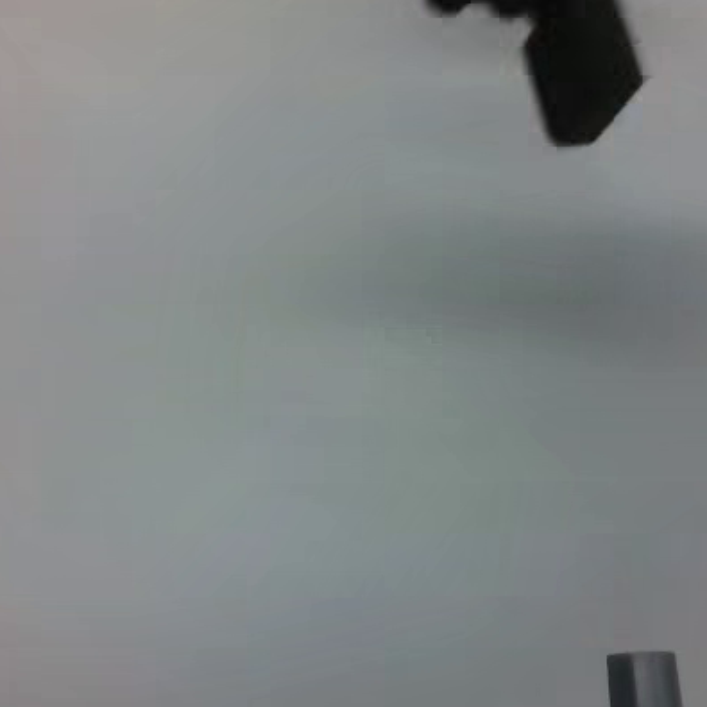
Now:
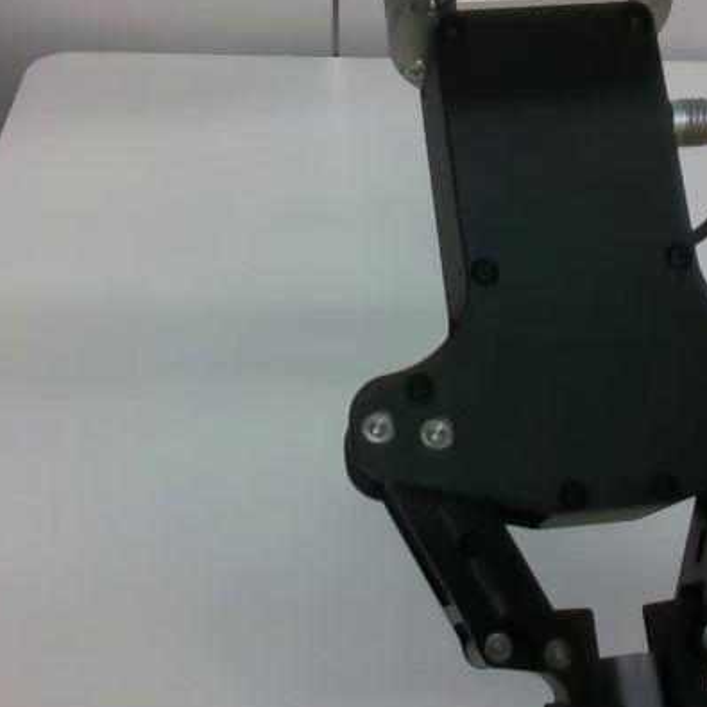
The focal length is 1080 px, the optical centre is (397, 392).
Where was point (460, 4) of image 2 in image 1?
out of view
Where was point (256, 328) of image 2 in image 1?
out of view
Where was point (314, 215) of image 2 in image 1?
out of view
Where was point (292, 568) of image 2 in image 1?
[378, 261]
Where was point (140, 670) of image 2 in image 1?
[192, 367]
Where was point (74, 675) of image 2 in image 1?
[116, 366]
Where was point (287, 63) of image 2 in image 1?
out of view
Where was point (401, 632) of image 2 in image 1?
[503, 350]
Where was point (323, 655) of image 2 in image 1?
[407, 370]
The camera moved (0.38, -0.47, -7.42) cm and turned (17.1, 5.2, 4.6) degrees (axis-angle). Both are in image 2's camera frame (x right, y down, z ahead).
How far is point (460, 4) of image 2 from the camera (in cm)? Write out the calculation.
Match in image 1: out of view, so can't triangulate
Estimated depth: about 20.9 cm
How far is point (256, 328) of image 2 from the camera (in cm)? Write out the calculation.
Match in image 1: out of view, so can't triangulate
Estimated depth: about 49.9 cm
